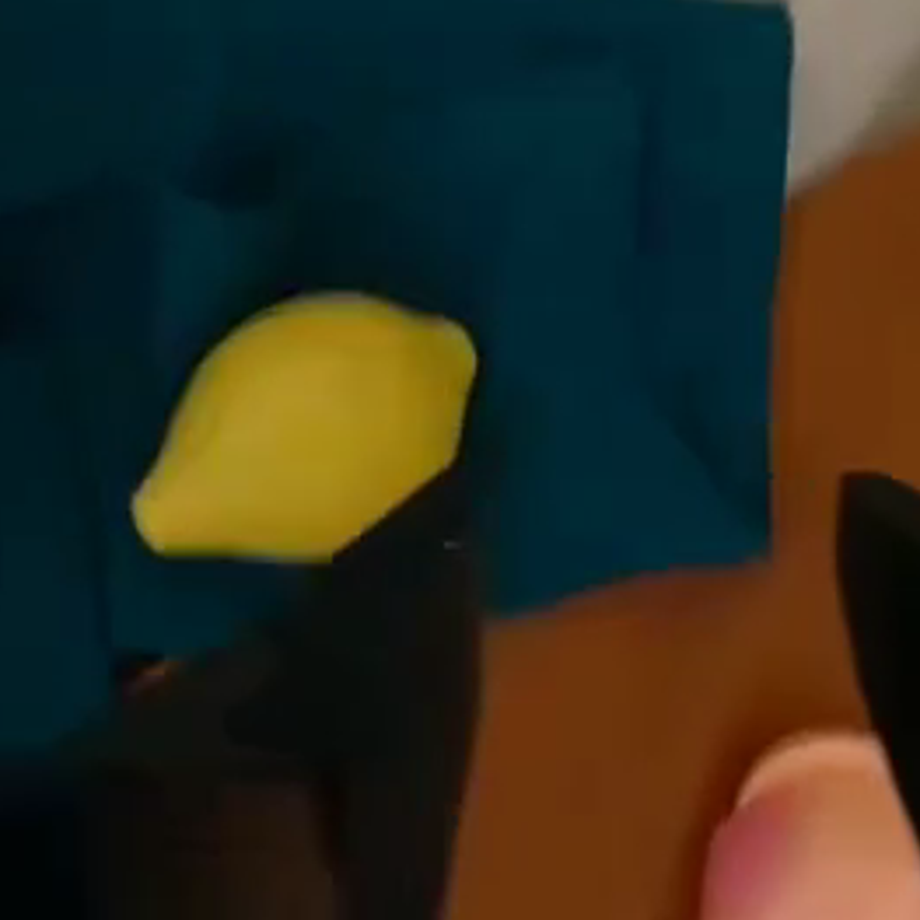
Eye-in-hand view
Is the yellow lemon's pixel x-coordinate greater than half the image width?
no
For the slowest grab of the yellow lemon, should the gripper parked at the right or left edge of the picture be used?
right
